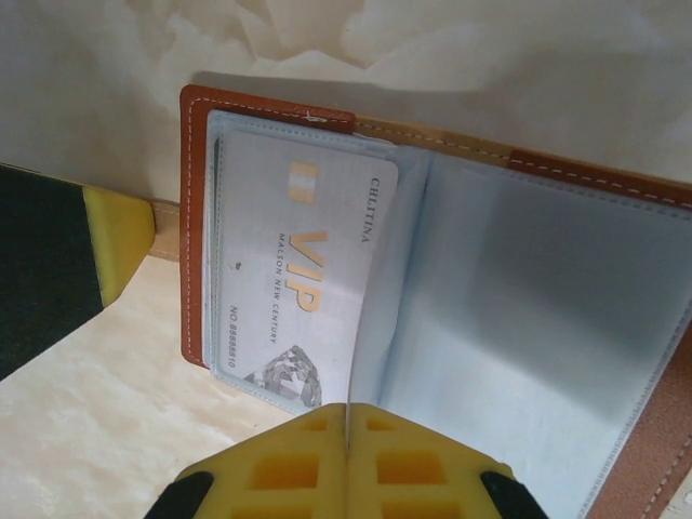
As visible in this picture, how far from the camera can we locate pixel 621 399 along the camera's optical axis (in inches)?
4.75

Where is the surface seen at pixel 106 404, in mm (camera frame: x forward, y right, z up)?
(192, -109, -64)

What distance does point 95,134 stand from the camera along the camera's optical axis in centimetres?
14.9

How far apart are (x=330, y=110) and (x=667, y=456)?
14.2 centimetres

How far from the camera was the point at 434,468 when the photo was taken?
0.227 feet

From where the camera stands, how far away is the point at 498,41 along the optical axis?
116 mm

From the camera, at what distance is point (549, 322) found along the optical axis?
12.1cm

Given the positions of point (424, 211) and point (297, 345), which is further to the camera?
point (297, 345)

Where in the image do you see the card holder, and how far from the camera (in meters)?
(508, 303), 0.123 meters

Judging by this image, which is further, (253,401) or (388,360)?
(253,401)

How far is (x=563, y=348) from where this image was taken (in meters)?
0.122

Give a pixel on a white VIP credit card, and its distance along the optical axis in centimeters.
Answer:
(298,314), 14.2 centimeters

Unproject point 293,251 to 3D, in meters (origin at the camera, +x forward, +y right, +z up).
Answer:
(0.135, -0.017, 0.004)

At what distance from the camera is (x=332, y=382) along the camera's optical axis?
14.8 cm

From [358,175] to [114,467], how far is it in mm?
190

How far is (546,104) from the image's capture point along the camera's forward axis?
119mm

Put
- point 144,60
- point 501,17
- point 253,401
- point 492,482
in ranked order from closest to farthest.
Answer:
point 492,482, point 501,17, point 144,60, point 253,401

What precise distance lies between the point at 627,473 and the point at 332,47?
0.156 metres

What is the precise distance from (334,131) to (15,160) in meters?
0.126
